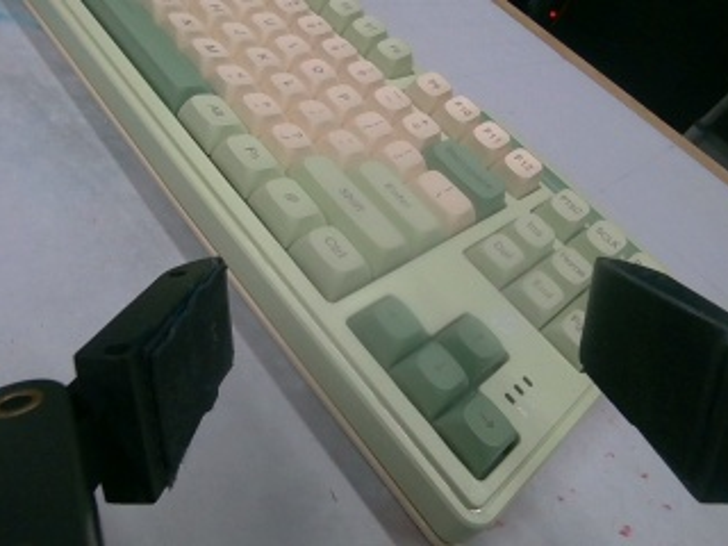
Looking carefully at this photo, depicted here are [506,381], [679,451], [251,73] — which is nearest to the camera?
[679,451]

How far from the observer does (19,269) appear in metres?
0.15

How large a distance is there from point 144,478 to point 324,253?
9.3 centimetres

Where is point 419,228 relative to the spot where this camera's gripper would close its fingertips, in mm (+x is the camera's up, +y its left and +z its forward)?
(22, -10, 60)

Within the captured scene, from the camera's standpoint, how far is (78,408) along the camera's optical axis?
65 mm

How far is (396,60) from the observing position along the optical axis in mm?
233

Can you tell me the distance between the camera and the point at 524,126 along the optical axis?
0.32m

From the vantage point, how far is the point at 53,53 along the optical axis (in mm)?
209

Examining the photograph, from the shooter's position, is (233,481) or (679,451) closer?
(679,451)

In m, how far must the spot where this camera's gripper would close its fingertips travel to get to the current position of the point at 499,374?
0.06

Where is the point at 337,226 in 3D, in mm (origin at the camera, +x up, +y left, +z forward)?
(16, 9, 166)

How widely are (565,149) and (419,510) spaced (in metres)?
0.26

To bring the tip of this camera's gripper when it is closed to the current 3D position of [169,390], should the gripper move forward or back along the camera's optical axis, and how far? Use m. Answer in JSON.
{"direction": "back", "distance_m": 0.040}

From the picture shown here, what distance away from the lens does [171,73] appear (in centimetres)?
18.2

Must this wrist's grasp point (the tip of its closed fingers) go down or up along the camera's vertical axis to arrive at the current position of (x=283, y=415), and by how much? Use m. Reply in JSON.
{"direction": "down", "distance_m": 0.035}

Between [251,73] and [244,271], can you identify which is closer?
[244,271]

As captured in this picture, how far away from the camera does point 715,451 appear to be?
69 mm

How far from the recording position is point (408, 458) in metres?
0.13

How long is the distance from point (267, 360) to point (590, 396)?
104 millimetres

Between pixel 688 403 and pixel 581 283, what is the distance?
0.361ft

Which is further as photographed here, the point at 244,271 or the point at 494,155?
the point at 494,155

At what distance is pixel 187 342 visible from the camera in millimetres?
79

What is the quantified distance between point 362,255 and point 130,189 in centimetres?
8.8

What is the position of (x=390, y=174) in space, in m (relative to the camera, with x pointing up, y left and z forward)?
(0.037, -0.010, 0.186)

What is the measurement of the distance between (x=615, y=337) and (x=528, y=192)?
0.441 ft

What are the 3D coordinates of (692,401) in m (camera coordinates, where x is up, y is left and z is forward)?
(-0.019, -0.049, 0.073)

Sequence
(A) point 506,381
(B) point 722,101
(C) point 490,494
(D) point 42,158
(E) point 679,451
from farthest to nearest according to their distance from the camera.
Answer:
(B) point 722,101 > (D) point 42,158 > (A) point 506,381 > (C) point 490,494 > (E) point 679,451
